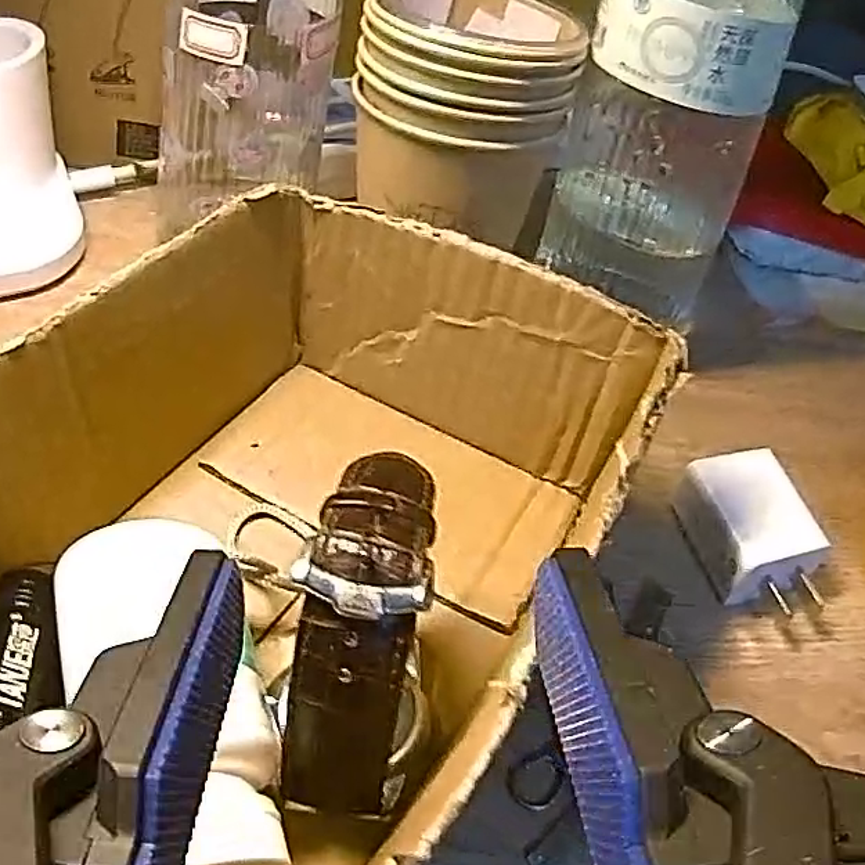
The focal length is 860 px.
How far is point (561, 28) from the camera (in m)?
0.269
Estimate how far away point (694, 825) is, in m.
0.063
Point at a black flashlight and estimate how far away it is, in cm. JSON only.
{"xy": [20, 659], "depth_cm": 16.1}
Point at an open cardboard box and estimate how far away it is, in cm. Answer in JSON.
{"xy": [152, 328], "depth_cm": 21.7}
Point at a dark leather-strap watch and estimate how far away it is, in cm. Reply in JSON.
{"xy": [359, 633], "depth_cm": 14.3}
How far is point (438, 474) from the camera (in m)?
0.250
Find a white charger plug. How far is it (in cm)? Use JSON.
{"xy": [753, 543], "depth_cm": 22.4}
